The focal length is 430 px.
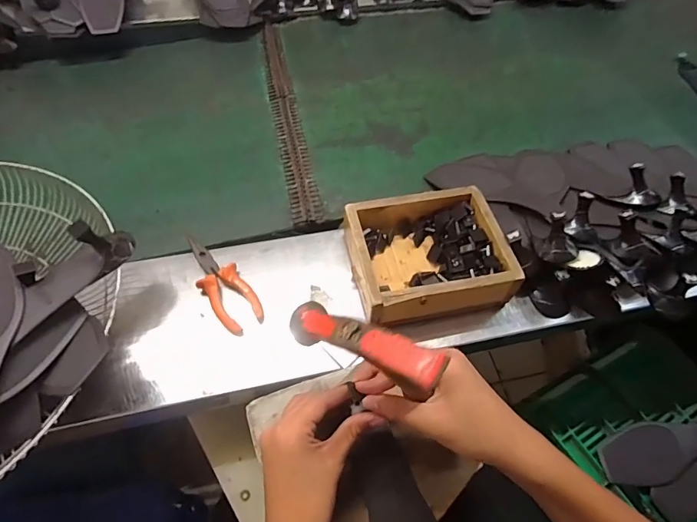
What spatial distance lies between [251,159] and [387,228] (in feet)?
0.923

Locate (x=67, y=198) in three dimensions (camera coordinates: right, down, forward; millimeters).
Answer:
(-354, -79, 542)

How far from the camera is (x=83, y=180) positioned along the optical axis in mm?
658

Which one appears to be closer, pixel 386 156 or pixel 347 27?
pixel 386 156

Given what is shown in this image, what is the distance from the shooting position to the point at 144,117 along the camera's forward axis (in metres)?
0.784

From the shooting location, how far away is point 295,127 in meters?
0.732

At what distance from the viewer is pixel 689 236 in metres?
0.534

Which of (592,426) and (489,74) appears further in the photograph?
(489,74)

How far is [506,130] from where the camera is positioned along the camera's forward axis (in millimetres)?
757

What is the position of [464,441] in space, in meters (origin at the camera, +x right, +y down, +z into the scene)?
(0.090, 0.139, 0.332)

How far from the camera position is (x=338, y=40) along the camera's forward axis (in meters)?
0.897

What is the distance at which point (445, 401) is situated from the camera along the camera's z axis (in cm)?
34.1

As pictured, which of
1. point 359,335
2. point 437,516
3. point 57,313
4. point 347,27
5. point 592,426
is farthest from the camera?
point 347,27

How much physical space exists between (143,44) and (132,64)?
5.0 cm

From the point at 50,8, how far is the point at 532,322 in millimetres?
1011

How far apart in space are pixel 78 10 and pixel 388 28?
0.602 meters

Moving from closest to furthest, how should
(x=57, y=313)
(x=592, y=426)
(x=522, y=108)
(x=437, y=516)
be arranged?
(x=437, y=516) → (x=57, y=313) → (x=592, y=426) → (x=522, y=108)

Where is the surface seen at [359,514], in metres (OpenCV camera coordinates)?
(0.010, 0.228, 0.387)

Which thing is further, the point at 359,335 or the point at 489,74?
the point at 489,74

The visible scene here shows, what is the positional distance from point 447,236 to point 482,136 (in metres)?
0.290

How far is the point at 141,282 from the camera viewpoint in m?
0.537

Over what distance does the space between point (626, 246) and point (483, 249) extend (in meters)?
0.171

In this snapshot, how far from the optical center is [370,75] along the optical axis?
2.733ft
